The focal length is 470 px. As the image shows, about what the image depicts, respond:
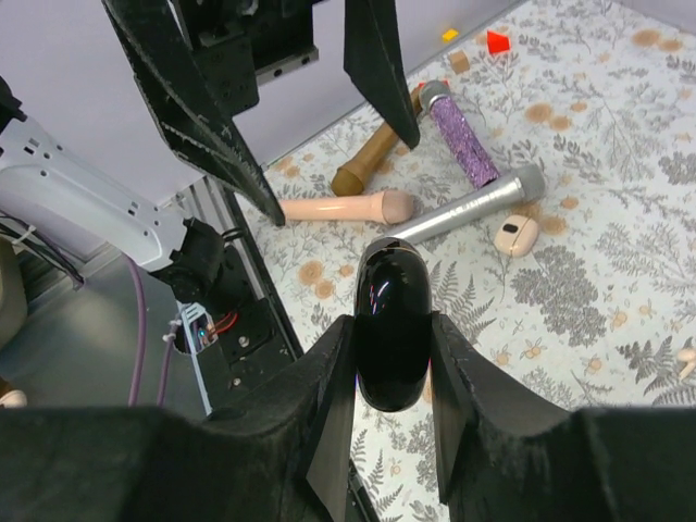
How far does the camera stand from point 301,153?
0.835 metres

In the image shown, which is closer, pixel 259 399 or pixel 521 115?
pixel 259 399

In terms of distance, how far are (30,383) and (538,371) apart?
771 mm

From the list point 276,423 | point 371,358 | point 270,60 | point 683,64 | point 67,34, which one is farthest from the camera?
point 67,34

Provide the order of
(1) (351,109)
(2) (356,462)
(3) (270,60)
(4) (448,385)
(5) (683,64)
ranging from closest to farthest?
(4) (448,385), (3) (270,60), (2) (356,462), (5) (683,64), (1) (351,109)

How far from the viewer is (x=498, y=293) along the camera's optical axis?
542mm

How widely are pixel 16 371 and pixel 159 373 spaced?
0.304 metres

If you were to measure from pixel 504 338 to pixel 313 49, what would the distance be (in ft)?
1.190

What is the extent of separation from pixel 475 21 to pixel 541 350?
2.341ft

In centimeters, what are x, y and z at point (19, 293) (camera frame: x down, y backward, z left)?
(5.7, -88.8, 57.8)

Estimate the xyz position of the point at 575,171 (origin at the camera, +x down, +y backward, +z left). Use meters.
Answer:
(-0.117, -0.586, -0.297)

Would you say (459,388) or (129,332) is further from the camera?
(129,332)

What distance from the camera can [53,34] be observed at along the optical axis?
26.91 inches

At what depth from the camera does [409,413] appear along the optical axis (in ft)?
1.675

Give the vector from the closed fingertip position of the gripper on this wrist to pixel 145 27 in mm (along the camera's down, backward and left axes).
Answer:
(-116, -53, 97)

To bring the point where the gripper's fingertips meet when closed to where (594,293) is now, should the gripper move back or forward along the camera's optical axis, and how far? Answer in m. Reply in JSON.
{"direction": "forward", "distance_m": 0.346}

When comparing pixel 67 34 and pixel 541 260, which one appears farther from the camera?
pixel 67 34

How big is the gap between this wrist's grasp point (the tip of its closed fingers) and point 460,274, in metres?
0.446

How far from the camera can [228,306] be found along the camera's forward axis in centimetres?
67.0

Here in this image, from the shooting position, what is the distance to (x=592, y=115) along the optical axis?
2.047 ft

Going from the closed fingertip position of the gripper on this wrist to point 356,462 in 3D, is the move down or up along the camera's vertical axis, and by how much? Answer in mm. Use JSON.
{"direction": "down", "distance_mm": 198}

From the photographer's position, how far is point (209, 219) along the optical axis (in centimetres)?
83.6

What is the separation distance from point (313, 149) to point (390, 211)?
0.867 ft

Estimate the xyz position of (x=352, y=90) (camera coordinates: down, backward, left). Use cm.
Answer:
(-32.8, -91.2, -1.1)

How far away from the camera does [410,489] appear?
0.468m

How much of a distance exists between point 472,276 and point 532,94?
32.6 centimetres

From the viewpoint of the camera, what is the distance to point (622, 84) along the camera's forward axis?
63.1 cm
